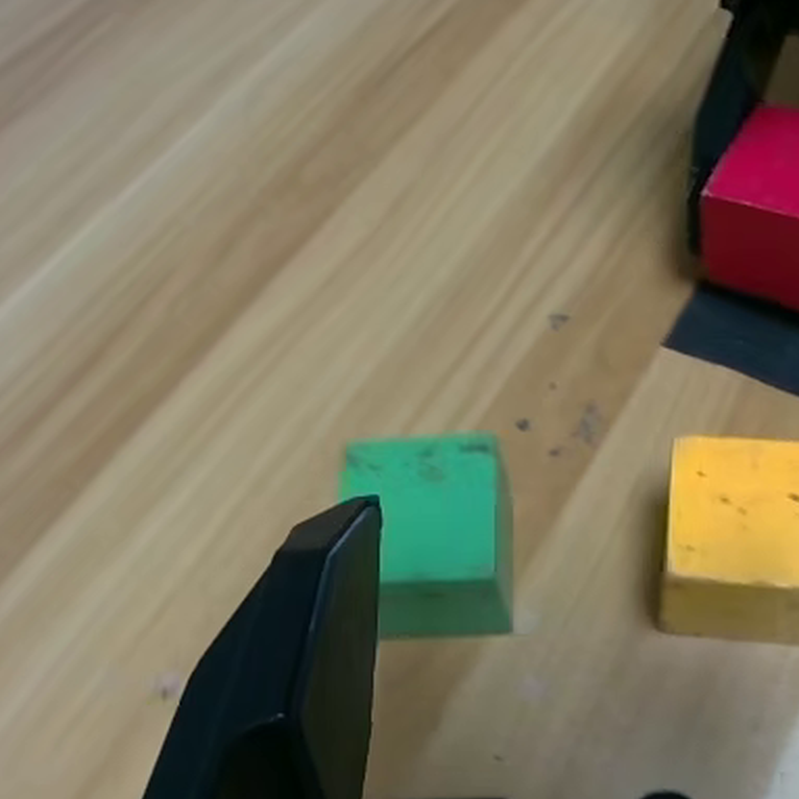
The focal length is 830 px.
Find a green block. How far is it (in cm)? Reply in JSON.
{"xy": [441, 487], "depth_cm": 20.0}
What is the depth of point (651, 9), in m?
0.35
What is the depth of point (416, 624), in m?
0.21
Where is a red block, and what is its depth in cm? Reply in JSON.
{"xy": [785, 188], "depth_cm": 23.6}
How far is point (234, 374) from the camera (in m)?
0.27
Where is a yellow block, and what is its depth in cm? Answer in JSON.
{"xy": [756, 543], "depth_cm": 19.3}
